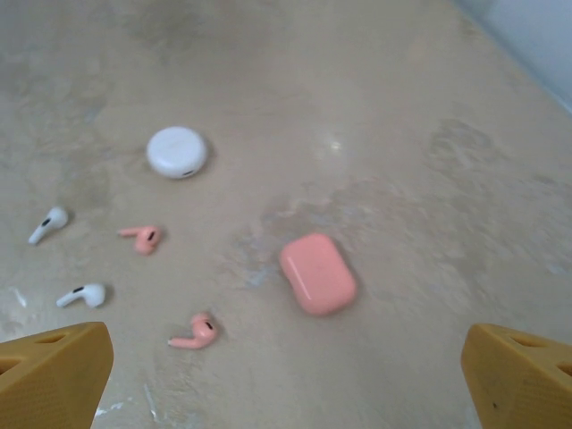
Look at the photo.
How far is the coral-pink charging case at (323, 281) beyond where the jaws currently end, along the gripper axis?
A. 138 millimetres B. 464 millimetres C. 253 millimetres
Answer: A. 138 millimetres
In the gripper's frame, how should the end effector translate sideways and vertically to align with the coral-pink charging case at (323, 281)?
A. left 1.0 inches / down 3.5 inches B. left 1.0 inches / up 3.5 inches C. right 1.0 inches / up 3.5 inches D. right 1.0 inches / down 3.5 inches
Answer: D. right 1.0 inches / down 3.5 inches
